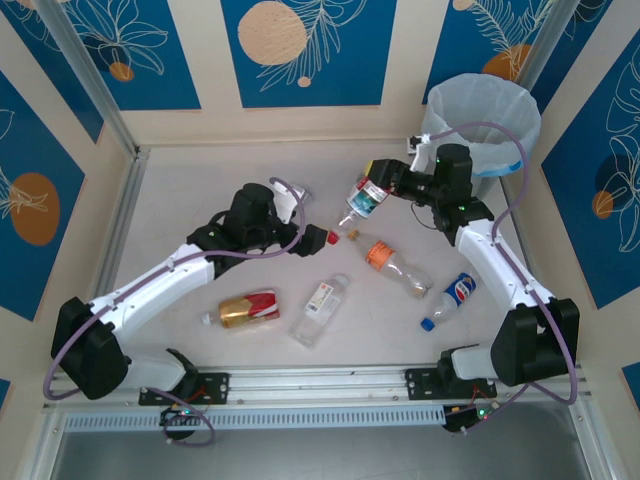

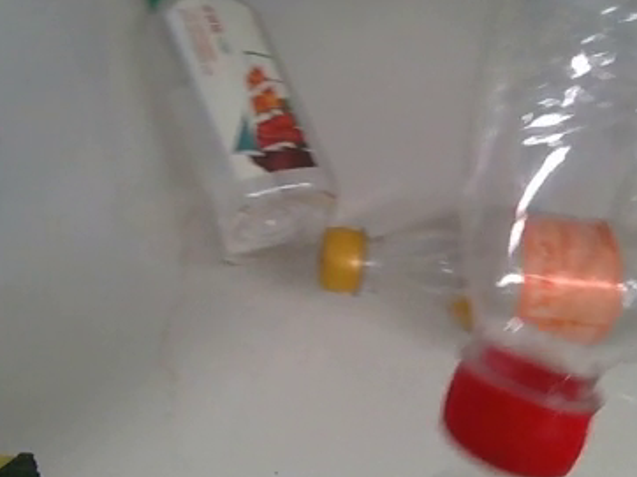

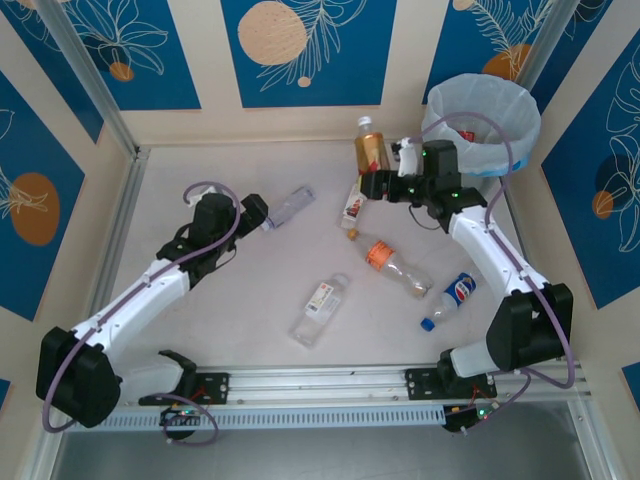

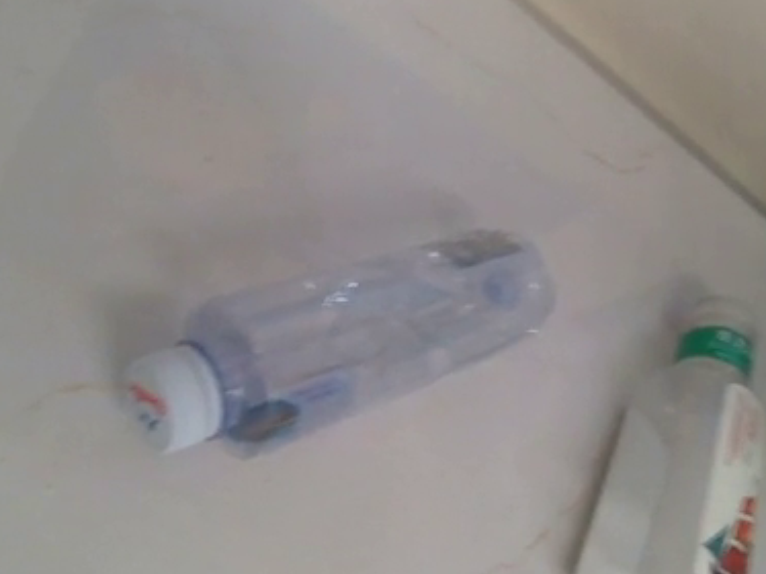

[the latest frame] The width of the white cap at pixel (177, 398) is three centimetres.
